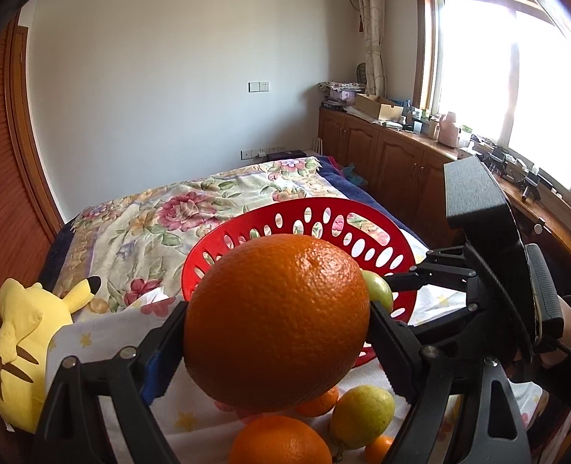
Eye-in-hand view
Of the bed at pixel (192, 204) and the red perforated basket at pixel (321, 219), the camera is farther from the bed.
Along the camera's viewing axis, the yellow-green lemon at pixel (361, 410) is 0.145 meters out.
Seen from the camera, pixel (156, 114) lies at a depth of 1.415 meters.
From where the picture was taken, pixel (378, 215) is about 0.277 meters away.
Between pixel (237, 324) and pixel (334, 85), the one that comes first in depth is pixel (237, 324).
